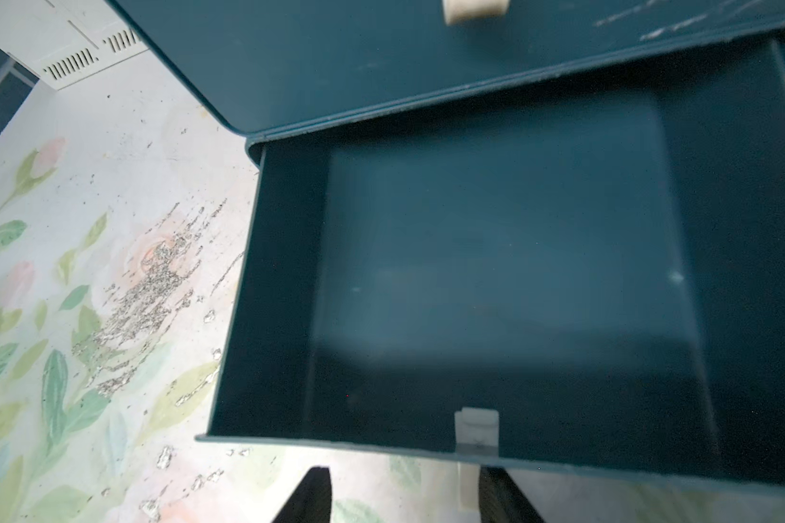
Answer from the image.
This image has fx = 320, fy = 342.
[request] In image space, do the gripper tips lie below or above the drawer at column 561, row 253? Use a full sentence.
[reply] In the frame, the gripper tips are below the drawer at column 561, row 253.
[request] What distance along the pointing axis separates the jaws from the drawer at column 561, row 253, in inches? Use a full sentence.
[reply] In the pointing direction, the distance still to close between the jaws and the drawer at column 561, row 253 is 3.1 in.
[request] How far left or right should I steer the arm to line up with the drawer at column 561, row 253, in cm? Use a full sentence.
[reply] Lining my fingers up with the drawer at column 561, row 253 takes a sideways move of 7.5 cm to the right.
